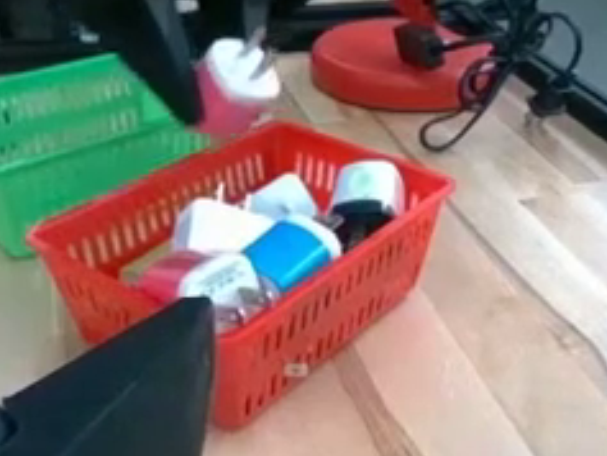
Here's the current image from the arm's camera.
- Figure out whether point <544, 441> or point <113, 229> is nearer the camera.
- point <544, 441>
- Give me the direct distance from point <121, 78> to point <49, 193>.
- around 140 millimeters
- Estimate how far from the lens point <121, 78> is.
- around 533 millimeters
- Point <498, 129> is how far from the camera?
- around 566 millimeters
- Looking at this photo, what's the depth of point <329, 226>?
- around 362 millimeters
